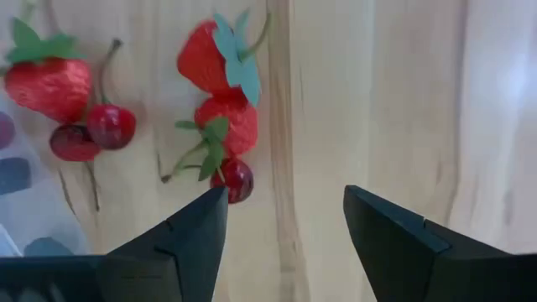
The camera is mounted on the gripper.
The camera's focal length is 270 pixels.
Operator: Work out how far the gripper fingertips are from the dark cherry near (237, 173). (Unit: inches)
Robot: About 1.6 in from the dark cherry near (237, 173).
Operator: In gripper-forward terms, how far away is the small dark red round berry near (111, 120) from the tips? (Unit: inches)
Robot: Around 1.1 in forward.
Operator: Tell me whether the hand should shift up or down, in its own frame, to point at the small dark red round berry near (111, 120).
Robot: In the end effector's frame, pointing straight at the small dark red round berry near (111, 120) requires the gripper to move up.
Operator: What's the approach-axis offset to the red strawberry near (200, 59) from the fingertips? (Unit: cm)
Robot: About 3.6 cm along the axis.
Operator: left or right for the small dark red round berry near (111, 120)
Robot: It's left for the small dark red round berry near (111, 120).
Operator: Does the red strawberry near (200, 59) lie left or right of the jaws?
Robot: Confirmed: left.
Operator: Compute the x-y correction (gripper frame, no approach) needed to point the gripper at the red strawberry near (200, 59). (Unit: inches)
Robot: In the gripper's frame, pointing the fingers straight at the red strawberry near (200, 59) calls for a shift of 1.6 in left and 2.0 in up.
